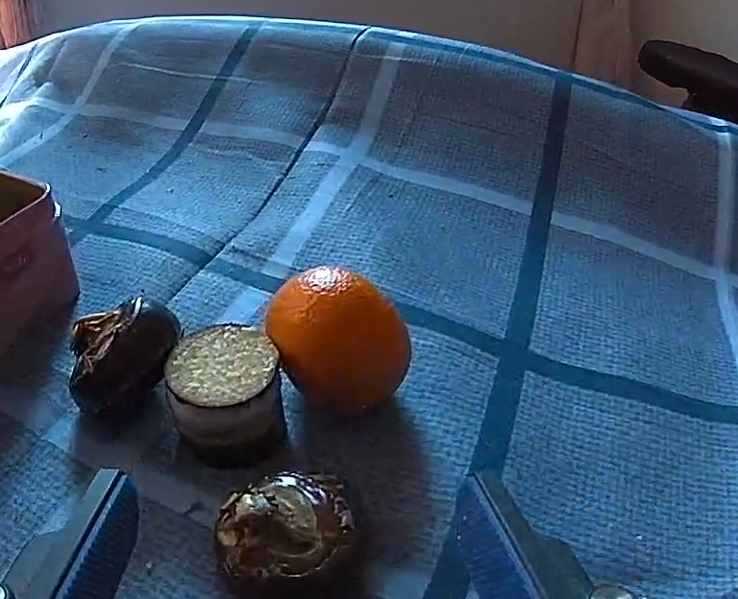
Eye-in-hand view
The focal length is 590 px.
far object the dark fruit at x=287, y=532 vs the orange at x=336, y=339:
orange
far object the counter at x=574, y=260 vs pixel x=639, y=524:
counter at x=574, y=260
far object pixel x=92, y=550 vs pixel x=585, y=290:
pixel x=585, y=290
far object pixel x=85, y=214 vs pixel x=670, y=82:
pixel x=670, y=82
